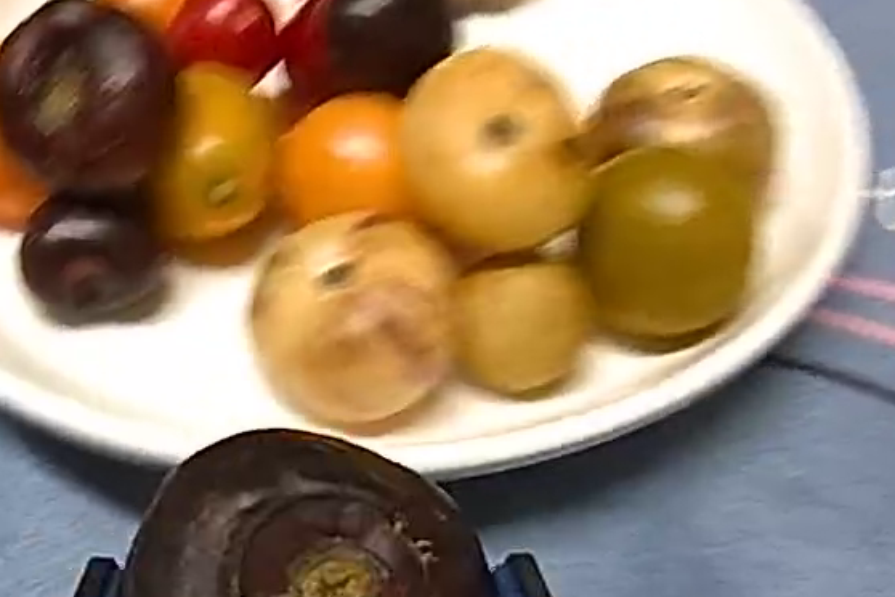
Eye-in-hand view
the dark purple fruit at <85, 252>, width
Approx. 0.030m.

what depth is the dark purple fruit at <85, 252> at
Approx. 0.198m.

